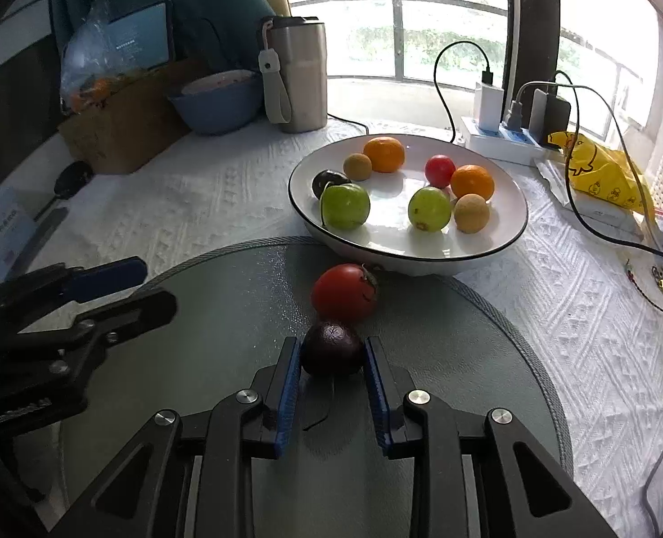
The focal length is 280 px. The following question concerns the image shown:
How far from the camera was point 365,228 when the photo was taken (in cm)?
18.6

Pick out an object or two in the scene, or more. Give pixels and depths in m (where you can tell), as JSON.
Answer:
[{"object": "white plate", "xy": [493, 243]}, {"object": "blue bowl", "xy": [220, 99], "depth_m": 0.306}, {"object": "steel tumbler", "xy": [301, 77], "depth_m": 0.276}, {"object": "cardboard box", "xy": [124, 117], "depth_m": 0.268}, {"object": "yellow bag", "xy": [601, 171]}, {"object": "red fruit", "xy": [439, 170], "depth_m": 0.202}]

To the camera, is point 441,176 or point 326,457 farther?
point 441,176

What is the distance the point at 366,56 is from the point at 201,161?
1.735 meters

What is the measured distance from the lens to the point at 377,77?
1.505 metres

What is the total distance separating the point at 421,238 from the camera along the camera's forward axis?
0.176 m

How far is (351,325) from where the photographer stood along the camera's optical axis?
146mm

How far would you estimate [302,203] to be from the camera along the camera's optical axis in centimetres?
18.1

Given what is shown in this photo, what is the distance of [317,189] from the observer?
19.7 cm

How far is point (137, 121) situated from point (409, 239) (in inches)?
16.28

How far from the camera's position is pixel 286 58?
0.251 m

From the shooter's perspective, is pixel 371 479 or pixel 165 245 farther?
pixel 165 245

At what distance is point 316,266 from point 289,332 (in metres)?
0.049

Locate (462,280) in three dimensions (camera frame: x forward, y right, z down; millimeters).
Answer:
(160, 82, 7)

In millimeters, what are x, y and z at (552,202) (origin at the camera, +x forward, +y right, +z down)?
(206, 221, -67)

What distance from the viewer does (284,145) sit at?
0.313 m

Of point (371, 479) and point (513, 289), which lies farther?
point (513, 289)

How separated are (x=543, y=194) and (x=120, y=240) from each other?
1.428 feet
